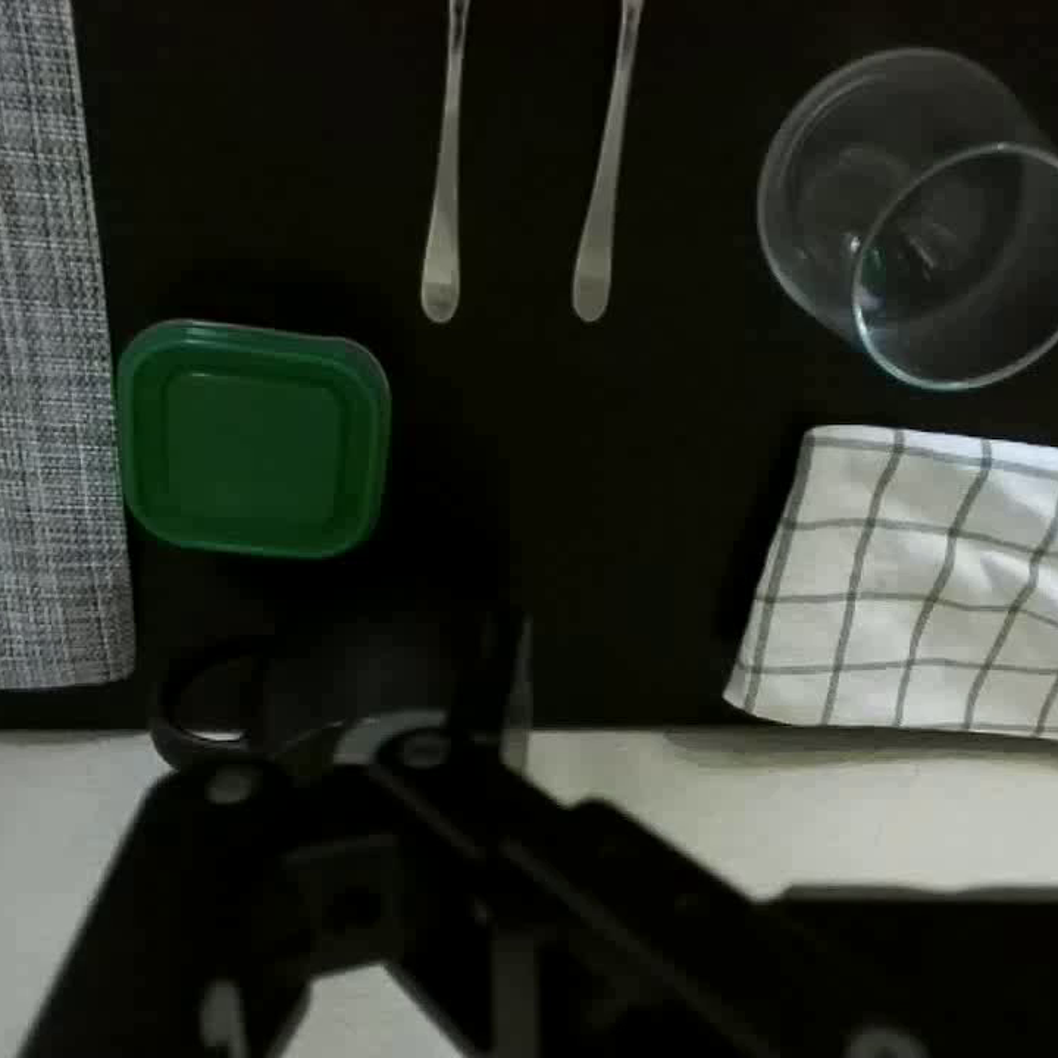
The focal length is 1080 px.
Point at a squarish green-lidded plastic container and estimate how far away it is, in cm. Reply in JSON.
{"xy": [247, 401], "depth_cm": 37.3}
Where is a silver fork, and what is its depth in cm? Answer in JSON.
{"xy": [600, 218], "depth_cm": 38.3}
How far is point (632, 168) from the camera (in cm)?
37.5
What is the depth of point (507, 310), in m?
0.401
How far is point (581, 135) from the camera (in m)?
0.368
